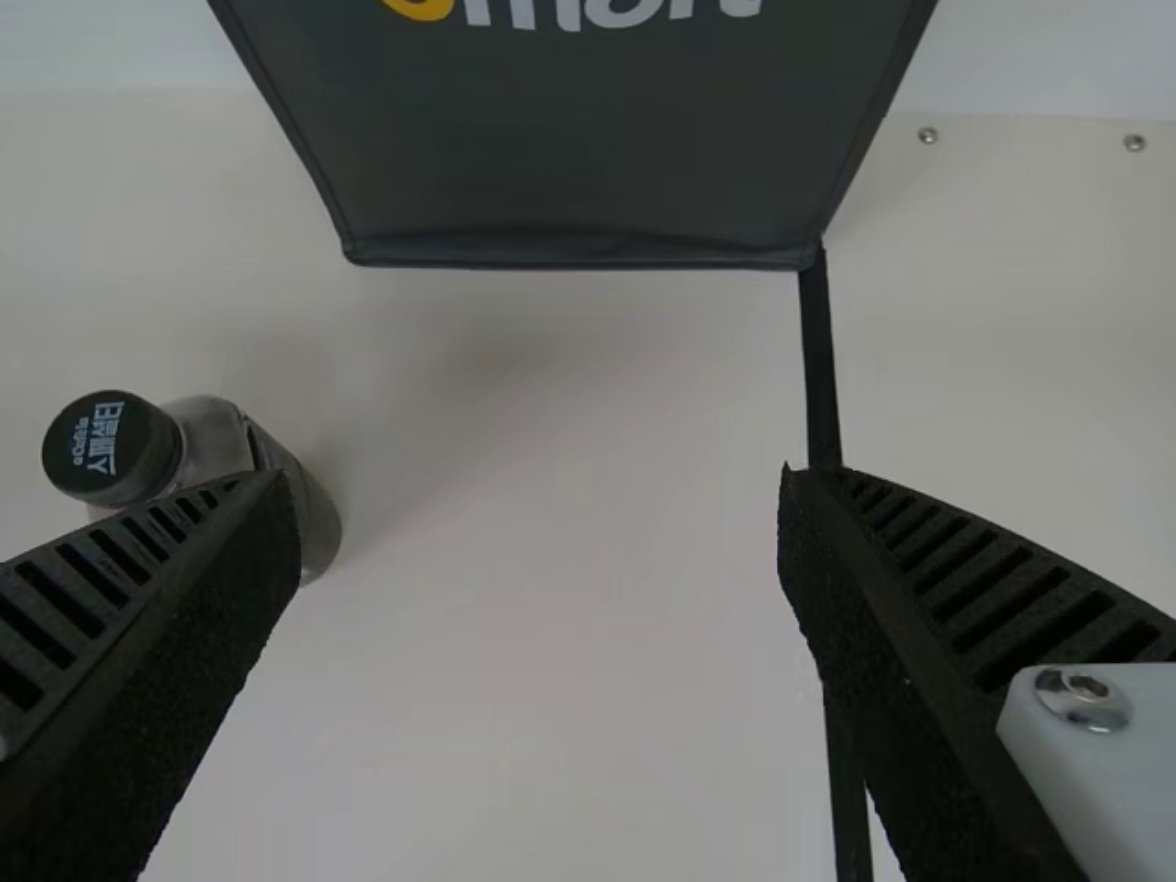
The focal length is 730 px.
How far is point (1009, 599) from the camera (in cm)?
7.9
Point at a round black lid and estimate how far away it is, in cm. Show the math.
Location: (113, 449)
Edge pixels: (54, 421), (169, 478)
Apparent size = sqrt((169 - 54)^2 + (478 - 421)^2) = 128 px
Physical size ≈ 4.2 cm
Depth = focal length * physical size / apparent size = 730 * 4.2 / 128 = 24.0 cm
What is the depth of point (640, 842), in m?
0.345
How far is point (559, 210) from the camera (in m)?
0.398
